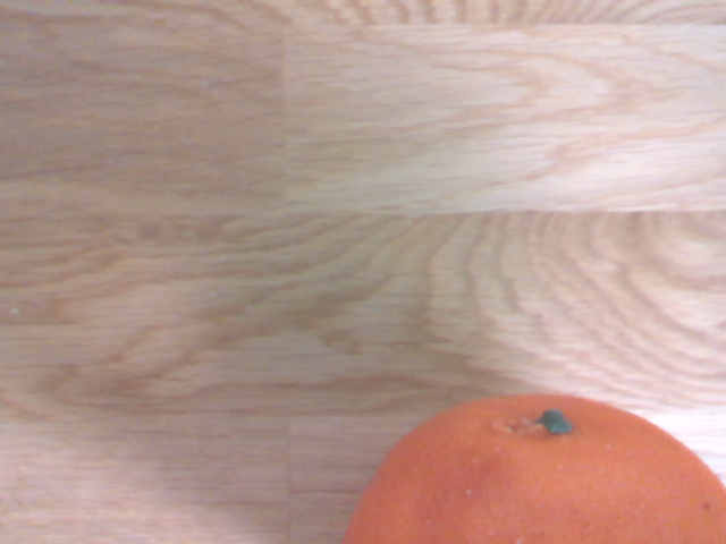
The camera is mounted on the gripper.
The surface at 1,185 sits 171 mm from the camera.
